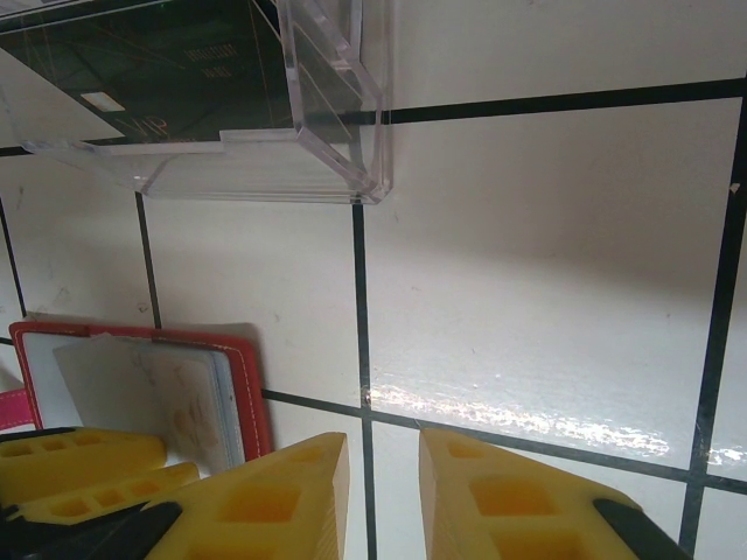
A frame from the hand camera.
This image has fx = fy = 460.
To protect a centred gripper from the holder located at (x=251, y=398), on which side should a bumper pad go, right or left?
left
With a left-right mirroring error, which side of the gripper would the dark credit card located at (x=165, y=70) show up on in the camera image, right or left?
right
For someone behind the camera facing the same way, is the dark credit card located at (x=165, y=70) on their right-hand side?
no
